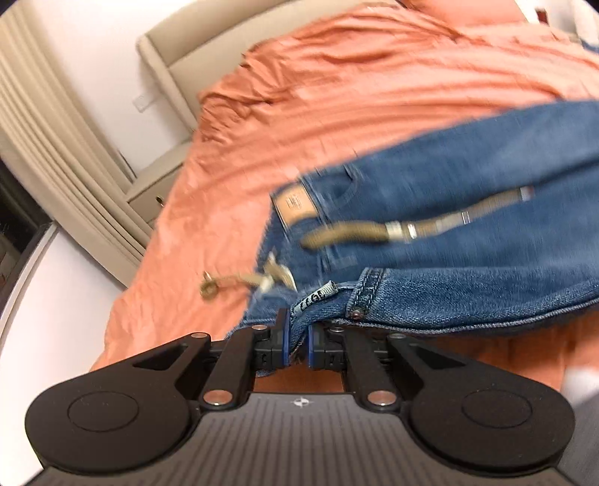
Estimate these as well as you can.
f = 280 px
Would you say the point at column 184, row 305 is behind the point at column 130, row 244, depth-wise, from the camera's view? Format: JSON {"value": false}
Depth of the point at column 136, row 129 minus depth of the point at column 525, row 357? Measure in cm. Format: JSON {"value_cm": 110.3}
Tell me the distance between the point at column 130, row 244 and the point at column 88, row 145. Measure in cm. Format: JSON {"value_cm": 55.7}
how far away is the point at column 88, row 145 from the camera in this shot
Measure in cm. Format: JSON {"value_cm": 98.6}
Checking: how far is the point at column 153, row 62 from my camera right now? Measure in cm. Format: JSON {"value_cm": 93.2}
How far away does the point at column 306, row 81 sit from the point where this was shot? Measure in cm. Format: JSON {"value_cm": 74.1}
For the log: distance between the point at column 136, row 129 and the point at column 525, row 357? Measure in cm. Format: JSON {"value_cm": 172.5}
